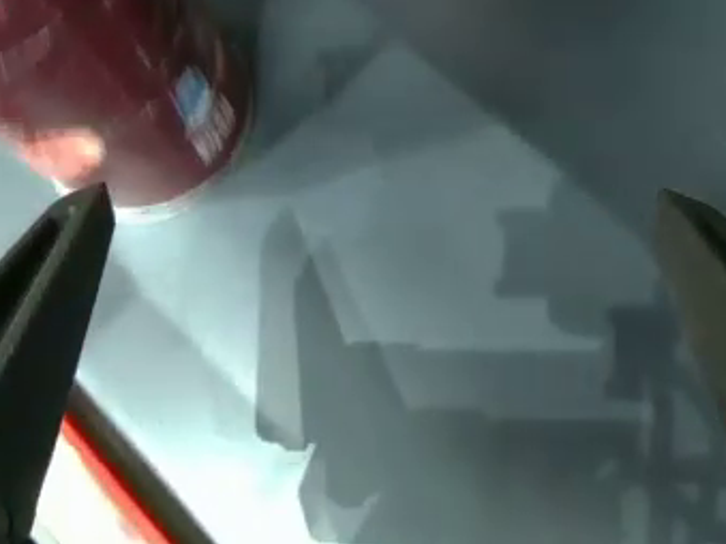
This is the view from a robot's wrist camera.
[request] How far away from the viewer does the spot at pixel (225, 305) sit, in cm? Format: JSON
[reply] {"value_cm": 21.5}
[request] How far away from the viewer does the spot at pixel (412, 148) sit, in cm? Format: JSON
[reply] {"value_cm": 22.4}
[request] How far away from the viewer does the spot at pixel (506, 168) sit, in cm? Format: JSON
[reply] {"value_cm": 22.2}
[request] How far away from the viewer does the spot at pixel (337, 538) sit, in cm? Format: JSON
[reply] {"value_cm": 19.9}
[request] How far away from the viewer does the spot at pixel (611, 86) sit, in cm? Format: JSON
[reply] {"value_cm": 22.8}
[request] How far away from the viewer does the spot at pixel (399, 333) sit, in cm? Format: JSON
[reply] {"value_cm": 21.1}
